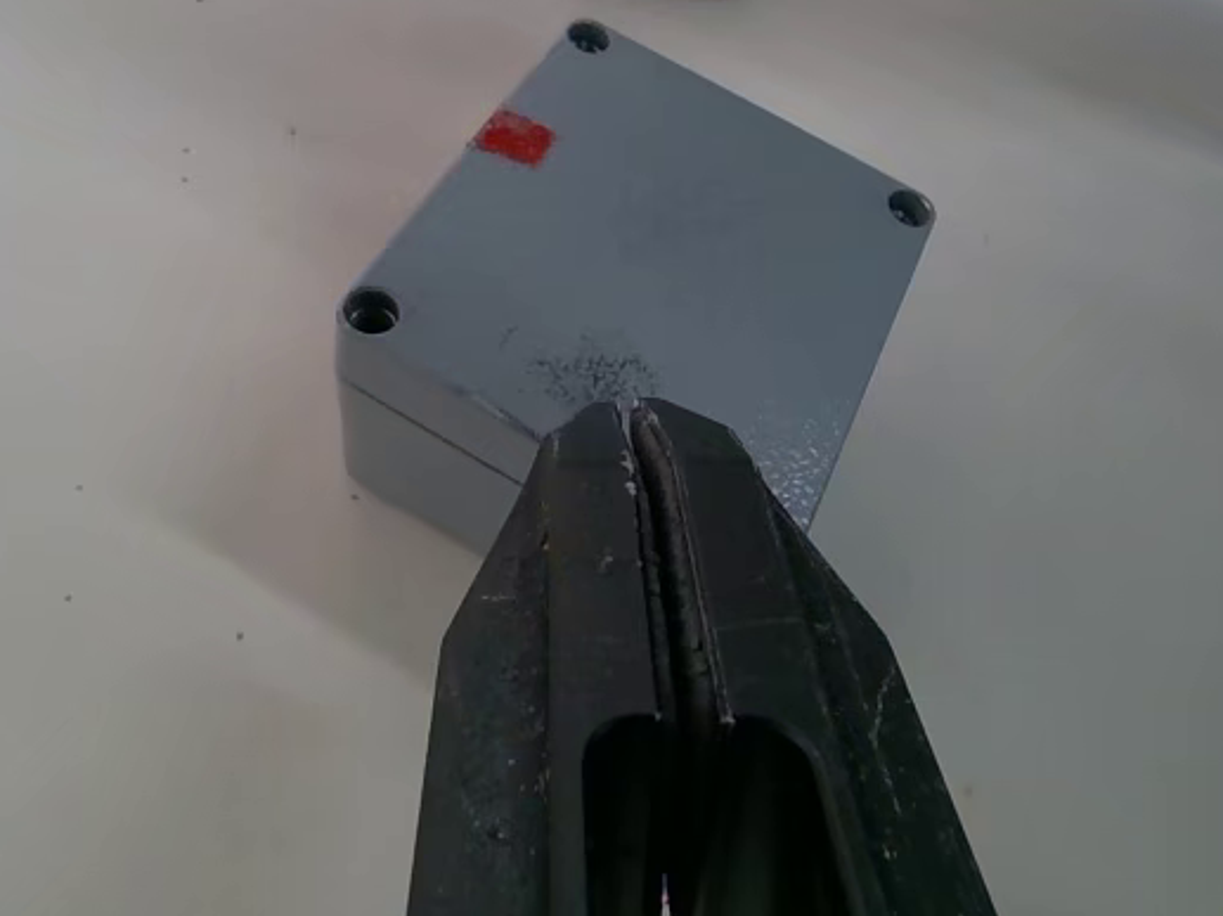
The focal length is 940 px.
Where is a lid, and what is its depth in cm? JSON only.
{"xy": [680, 247], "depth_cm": 14.5}
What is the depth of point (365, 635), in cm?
16.2
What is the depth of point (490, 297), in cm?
13.6
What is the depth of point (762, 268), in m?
0.146
